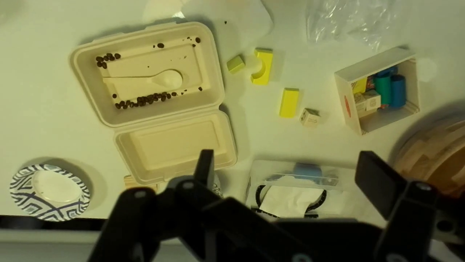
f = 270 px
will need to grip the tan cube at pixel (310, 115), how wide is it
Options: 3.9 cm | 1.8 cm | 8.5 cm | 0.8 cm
3.9 cm
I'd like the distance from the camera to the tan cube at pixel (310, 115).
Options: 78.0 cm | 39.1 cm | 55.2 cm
55.2 cm
